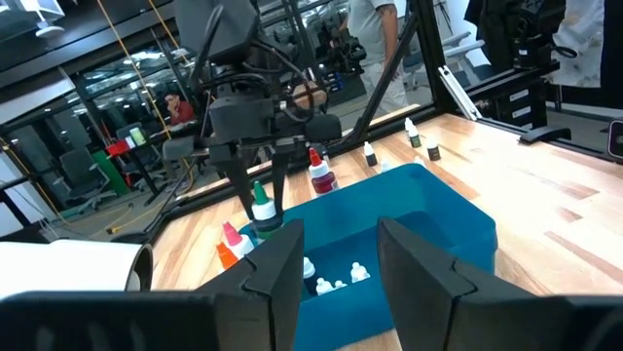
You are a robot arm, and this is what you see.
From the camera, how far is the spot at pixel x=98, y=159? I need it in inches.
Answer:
139.7 inches.
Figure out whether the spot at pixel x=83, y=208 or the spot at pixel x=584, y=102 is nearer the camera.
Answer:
The spot at pixel x=584, y=102.
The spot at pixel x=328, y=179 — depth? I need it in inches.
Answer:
17.9 inches.
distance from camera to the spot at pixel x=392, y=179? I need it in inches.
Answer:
16.5 inches.
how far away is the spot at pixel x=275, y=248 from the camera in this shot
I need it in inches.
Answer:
3.2 inches.
